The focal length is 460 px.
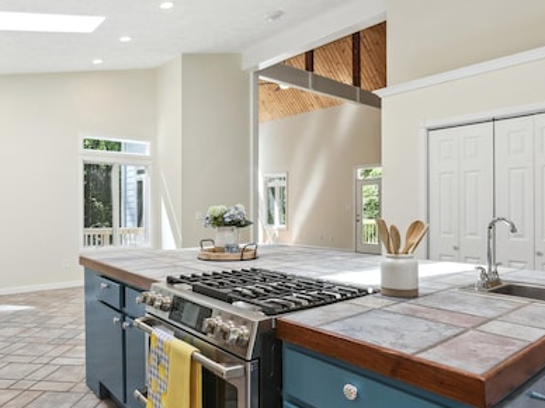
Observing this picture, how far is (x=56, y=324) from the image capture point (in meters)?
4.77

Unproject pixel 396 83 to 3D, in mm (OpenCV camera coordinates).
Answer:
(1319, -1284, 4938)

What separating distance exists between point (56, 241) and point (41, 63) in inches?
99.2

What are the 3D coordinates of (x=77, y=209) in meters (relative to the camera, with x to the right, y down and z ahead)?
(-2.96, 0.09, 6.90)

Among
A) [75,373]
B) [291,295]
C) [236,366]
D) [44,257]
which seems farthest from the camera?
[44,257]

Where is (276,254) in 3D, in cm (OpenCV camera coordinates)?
(2, 33, 295)

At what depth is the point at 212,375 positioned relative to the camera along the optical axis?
4.91 feet

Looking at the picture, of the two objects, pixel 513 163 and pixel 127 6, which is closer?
pixel 513 163

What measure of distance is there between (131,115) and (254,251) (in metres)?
5.36

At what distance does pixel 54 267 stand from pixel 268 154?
7425mm

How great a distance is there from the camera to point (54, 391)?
304cm

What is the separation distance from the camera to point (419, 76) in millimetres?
4696

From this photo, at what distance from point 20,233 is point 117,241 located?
144 centimetres

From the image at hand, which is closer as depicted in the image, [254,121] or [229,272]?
[229,272]

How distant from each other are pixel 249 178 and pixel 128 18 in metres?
2.89

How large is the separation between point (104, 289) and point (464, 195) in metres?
3.08

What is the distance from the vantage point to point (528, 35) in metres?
3.91

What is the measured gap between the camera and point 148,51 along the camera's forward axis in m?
6.36

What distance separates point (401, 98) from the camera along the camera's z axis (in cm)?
459

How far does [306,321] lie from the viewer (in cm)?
127

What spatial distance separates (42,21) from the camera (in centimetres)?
479

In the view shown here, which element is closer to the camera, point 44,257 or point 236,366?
point 236,366

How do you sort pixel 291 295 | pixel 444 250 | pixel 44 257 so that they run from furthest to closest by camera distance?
pixel 44 257 → pixel 444 250 → pixel 291 295
